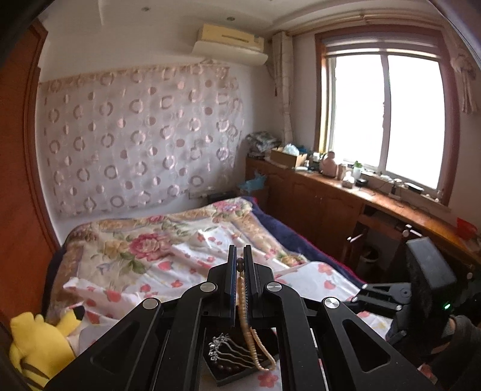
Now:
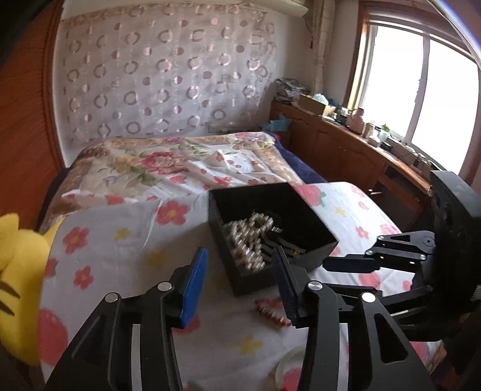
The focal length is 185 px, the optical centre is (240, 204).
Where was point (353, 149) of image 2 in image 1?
[329, 196]
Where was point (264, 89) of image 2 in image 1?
[236, 148]
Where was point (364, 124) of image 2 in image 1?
[337, 166]
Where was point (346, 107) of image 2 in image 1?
[317, 151]
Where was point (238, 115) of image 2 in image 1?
[215, 178]
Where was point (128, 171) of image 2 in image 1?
[118, 258]
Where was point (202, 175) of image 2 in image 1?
[187, 259]
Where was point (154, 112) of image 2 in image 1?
[134, 184]
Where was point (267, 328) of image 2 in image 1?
out of view
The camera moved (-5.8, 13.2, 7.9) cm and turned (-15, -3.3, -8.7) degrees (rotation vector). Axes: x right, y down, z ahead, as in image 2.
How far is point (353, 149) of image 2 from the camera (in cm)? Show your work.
Same point in image 1: (329, 196)
Lens distortion: too large to triangulate
Depth by eye ≈ 120.3 cm
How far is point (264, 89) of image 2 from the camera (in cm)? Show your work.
Same point in image 1: (236, 148)
Lens distortion: too large to triangulate
Depth by eye ≈ 181.2 cm
